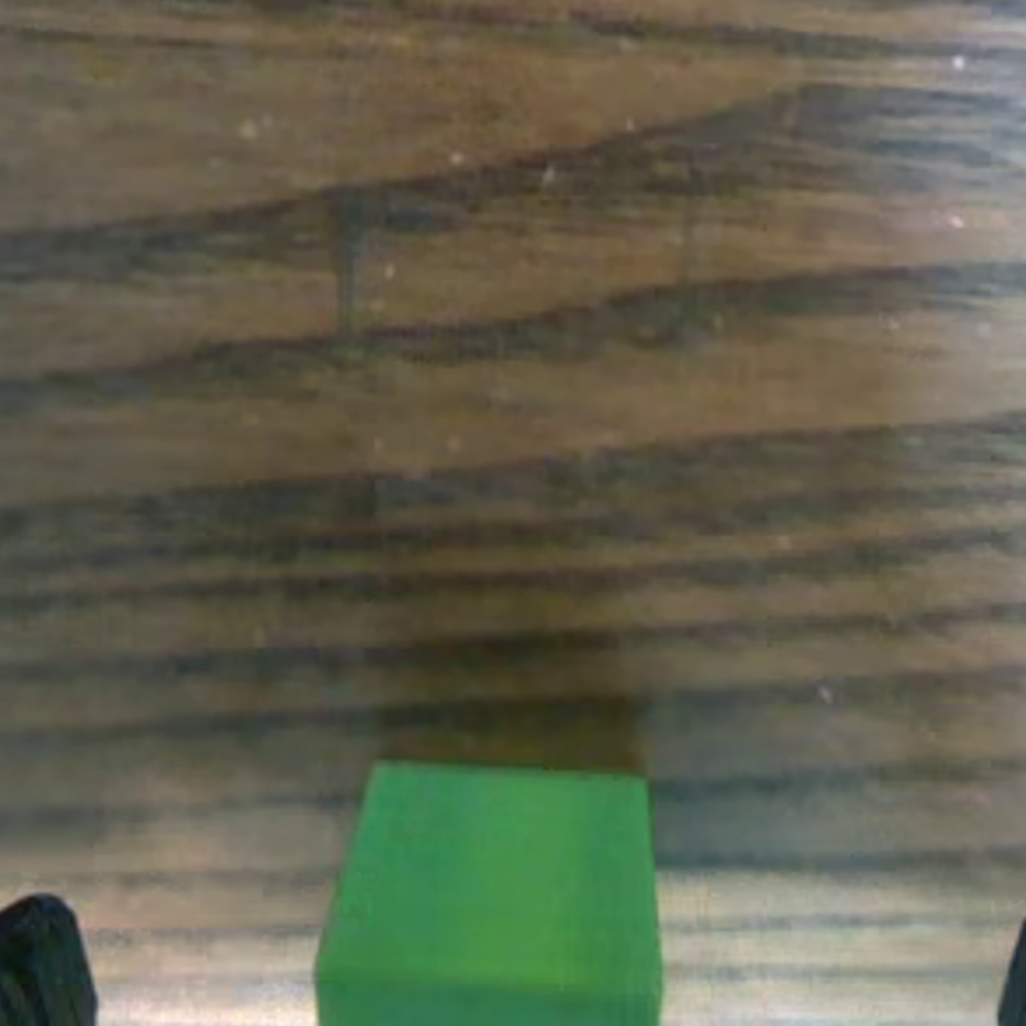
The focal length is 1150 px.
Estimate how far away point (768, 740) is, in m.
0.10
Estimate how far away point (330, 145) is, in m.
0.08
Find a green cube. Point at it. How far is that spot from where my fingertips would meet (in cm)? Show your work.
Where the fingertips would meet: at (540, 970), depth ≈ 9.9 cm
Green cube: at (491, 936), depth ≈ 8.8 cm
Forward = object depth - fingertip depth = 8.8 - 9.9 = -1.1 cm
Right of the fingertips ≈ -0.4 cm
Down from the fingertips ≈ -0.6 cm
Distance = sqrt(forward^2 + right^2 + down^2) = sqrt((-1.1)^2 + (-0.4)^2 + (-0.6)^2) = 1.3 cm
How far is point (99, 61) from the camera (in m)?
0.08
